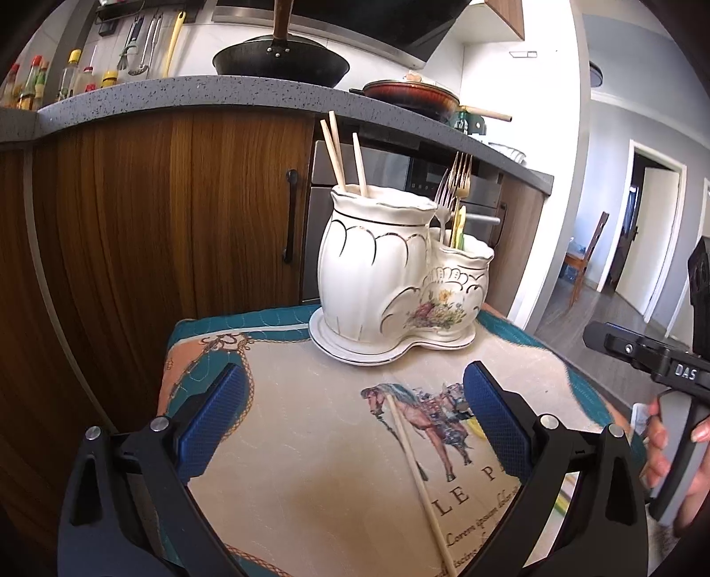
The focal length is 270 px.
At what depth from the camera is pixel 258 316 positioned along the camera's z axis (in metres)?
0.286

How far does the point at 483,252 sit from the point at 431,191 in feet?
1.166

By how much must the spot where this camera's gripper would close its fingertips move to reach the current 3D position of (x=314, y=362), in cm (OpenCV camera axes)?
(-3.3, 3.1, 11.2)

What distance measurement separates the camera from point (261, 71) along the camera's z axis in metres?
0.428

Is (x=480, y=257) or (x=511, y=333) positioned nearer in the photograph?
(x=480, y=257)

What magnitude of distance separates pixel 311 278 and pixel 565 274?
3292 mm

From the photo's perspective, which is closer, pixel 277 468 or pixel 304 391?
pixel 277 468

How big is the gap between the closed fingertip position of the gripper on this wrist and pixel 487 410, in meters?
0.069

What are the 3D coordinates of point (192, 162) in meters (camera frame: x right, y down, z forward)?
(-0.216, -0.176, 0.297)

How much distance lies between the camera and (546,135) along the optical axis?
2.618 ft

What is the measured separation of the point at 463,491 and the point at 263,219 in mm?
415

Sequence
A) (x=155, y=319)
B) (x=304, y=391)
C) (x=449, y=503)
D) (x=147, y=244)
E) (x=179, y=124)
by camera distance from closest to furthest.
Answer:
(x=449, y=503)
(x=304, y=391)
(x=179, y=124)
(x=147, y=244)
(x=155, y=319)

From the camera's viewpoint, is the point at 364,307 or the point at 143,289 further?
the point at 143,289

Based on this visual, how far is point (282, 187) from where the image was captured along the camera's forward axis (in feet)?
1.270

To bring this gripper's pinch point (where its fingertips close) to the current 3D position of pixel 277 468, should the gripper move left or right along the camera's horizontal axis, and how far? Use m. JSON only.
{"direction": "left", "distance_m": 0.048}

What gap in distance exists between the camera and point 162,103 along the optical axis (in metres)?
0.214

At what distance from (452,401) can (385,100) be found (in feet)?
2.700

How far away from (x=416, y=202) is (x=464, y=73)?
1.468 m

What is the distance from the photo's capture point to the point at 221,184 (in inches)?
13.21

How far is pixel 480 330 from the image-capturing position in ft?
1.064

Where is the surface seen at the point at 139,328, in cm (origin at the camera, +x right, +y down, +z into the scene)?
(-34.9, 6.2, 34.7)

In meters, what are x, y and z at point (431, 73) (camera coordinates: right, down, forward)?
(0.390, -1.051, 0.966)

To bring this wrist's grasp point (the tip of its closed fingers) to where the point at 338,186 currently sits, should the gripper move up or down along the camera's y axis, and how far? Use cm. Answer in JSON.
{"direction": "up", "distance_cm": 11.7}

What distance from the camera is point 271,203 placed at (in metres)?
0.389

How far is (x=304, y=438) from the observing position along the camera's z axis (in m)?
0.171

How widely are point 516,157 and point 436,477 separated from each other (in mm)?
1153

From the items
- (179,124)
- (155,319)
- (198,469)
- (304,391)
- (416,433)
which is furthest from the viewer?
(155,319)
